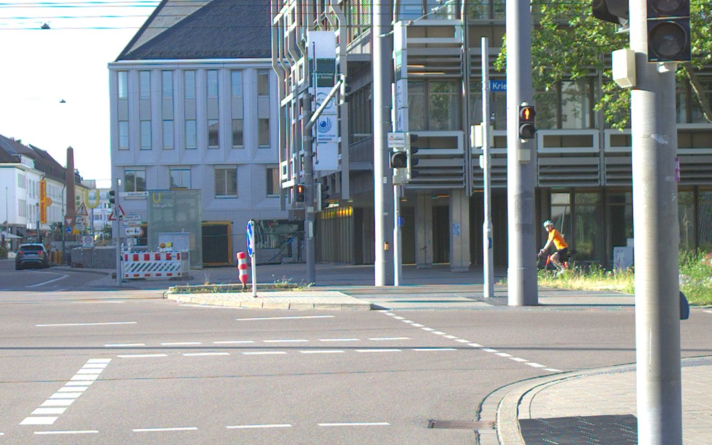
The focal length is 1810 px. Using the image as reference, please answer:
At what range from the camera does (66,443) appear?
12487 millimetres

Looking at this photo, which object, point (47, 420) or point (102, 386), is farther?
point (102, 386)

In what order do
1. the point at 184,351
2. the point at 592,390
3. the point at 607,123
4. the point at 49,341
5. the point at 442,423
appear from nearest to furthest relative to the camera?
the point at 442,423 < the point at 592,390 < the point at 184,351 < the point at 49,341 < the point at 607,123

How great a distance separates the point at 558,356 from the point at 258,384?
4675 mm

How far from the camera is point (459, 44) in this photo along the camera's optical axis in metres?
67.0

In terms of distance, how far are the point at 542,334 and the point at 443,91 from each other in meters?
43.6

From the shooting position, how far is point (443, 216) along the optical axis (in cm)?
7485

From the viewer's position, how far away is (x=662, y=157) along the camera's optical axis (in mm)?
66841

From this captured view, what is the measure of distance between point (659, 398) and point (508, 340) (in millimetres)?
7521

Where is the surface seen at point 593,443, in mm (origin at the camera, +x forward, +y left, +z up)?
(12480, -1631, -1508)

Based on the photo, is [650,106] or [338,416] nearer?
[338,416]

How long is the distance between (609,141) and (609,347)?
45817 millimetres

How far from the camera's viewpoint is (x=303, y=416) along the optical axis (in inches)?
559

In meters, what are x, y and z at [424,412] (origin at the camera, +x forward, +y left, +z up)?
(14.78, -0.56, -1.54)

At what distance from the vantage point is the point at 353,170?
69.5m

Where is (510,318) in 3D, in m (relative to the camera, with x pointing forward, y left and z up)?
(26.79, -2.28, -1.41)

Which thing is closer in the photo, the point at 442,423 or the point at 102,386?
the point at 442,423

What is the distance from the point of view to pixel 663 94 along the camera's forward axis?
68524 mm

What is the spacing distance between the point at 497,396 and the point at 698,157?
2069 inches

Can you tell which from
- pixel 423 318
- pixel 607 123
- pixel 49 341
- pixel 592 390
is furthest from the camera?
pixel 607 123

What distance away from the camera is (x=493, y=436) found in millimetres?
13090

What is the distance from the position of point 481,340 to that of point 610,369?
4.07 meters

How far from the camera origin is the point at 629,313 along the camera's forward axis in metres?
27.7
